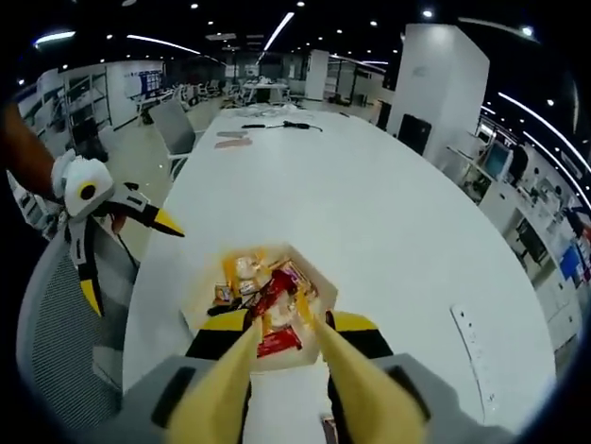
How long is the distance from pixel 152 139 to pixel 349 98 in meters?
5.559

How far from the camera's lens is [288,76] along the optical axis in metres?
5.004

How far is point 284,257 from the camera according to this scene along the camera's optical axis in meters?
0.319

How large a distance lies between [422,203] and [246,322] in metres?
0.642

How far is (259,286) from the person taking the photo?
27.5 cm

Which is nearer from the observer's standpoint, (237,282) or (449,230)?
(237,282)

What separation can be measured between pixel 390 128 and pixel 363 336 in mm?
3426

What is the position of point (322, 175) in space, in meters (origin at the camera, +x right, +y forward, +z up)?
(0.081, 0.583, 0.140)

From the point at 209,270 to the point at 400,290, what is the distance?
0.330 m

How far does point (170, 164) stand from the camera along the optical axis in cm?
105.3

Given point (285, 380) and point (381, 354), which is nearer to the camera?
point (381, 354)

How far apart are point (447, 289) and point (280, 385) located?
366 millimetres

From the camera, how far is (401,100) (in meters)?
2.330

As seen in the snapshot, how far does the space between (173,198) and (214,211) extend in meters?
0.135

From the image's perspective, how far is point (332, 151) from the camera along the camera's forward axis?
29.51 inches

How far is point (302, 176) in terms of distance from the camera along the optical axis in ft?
1.861

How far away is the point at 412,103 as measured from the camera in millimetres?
2157

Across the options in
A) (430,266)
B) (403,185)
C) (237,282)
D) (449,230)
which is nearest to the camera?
(237,282)

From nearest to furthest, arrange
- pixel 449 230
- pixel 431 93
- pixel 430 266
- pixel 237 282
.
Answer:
pixel 237 282 → pixel 430 266 → pixel 449 230 → pixel 431 93

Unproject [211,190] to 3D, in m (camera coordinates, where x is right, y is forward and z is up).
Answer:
(-0.215, 0.473, 0.082)

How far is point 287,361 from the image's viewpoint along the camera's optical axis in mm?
202

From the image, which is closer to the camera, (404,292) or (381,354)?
(381,354)

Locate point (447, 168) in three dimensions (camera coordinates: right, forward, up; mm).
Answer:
(2178, 2153, 770)
